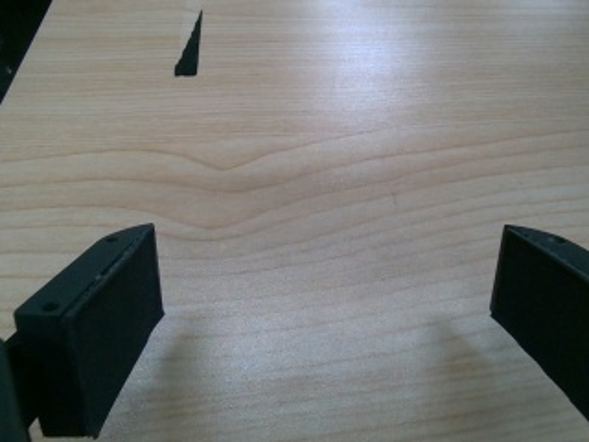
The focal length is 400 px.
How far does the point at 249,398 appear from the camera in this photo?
0.330 ft

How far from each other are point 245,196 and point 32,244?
0.07 meters

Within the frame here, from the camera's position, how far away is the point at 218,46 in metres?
0.18

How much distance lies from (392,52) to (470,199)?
85 millimetres

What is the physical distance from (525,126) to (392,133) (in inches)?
2.10

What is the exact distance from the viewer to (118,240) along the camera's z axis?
82mm

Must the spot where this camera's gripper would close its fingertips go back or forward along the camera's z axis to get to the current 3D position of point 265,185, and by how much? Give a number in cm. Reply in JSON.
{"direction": "forward", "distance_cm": 2.7}

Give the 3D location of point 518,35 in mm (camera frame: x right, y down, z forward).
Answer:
(107, -89, 191)

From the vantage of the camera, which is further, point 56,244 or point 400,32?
point 400,32

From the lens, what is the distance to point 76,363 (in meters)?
0.06

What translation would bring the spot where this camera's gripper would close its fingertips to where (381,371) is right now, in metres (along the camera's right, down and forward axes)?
(0.014, 0.033, -0.008)

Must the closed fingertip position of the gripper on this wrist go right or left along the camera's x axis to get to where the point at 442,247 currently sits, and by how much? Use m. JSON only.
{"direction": "right", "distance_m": 0.038}

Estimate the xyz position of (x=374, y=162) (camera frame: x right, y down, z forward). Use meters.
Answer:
(0.029, -0.021, 0.146)

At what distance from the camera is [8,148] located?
0.15 metres

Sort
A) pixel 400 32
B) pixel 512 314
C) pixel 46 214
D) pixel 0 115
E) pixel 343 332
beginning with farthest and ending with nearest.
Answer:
pixel 400 32, pixel 0 115, pixel 46 214, pixel 343 332, pixel 512 314

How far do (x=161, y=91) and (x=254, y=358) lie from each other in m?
0.12

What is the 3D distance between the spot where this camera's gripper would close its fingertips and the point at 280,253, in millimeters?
18

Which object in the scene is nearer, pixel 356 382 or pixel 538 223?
pixel 356 382

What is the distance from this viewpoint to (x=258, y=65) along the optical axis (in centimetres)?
17.7

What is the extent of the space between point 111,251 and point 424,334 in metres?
0.08

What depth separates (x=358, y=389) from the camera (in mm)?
102

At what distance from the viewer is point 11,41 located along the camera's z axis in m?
1.13

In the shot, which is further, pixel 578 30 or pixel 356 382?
pixel 578 30

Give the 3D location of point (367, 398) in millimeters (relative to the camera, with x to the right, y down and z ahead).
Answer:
(18, 45, 101)

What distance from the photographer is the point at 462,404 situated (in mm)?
101

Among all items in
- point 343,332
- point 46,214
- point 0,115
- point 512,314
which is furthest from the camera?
point 0,115

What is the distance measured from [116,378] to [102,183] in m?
0.09
